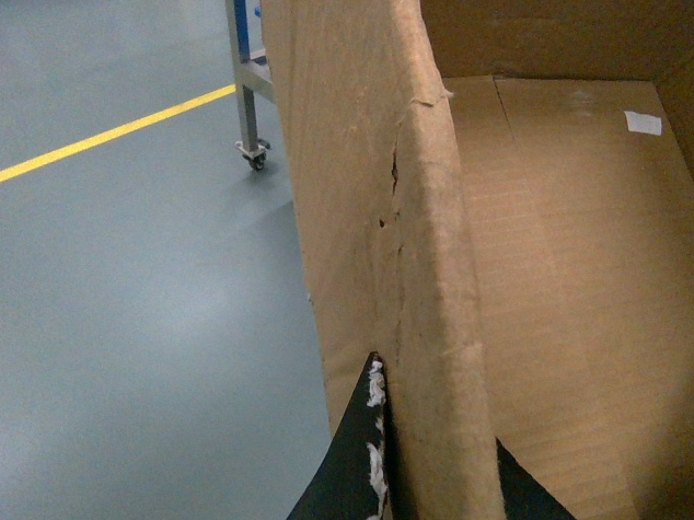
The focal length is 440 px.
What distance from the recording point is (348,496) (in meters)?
0.058

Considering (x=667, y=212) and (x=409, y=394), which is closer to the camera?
(x=409, y=394)

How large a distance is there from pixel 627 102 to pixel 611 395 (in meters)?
0.221

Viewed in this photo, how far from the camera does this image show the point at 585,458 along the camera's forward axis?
0.239 metres

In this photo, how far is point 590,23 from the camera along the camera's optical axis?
0.912ft

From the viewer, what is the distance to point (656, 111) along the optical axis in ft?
1.088

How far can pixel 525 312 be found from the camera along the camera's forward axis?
10.22 inches

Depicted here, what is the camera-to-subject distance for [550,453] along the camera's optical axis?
23.6 cm

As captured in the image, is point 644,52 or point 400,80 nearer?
point 400,80

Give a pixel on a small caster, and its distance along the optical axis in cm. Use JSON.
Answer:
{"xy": [256, 159], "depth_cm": 139.1}

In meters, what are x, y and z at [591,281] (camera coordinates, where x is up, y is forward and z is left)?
(-0.014, 0.274, -0.155)

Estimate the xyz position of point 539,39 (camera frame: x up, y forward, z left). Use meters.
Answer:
(0.144, 0.286, -0.125)

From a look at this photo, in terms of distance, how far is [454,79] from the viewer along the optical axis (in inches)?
11.99

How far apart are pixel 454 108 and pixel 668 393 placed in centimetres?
22.5

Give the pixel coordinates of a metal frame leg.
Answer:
(246,97)

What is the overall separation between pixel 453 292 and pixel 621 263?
27.8 cm

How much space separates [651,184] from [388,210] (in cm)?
31.7

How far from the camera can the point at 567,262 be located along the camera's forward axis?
0.276 meters

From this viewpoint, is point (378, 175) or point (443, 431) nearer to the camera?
point (443, 431)
